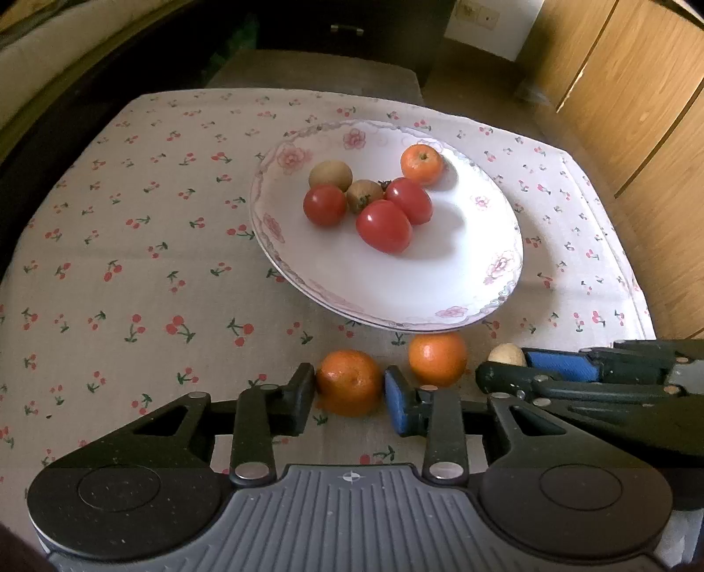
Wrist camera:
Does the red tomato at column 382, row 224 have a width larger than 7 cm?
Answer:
No
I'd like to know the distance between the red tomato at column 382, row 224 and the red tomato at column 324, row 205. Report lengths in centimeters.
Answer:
Roughly 3.8 cm
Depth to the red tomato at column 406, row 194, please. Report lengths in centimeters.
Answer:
Roughly 21.2 cm
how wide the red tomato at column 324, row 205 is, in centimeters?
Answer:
Roughly 2.7 cm
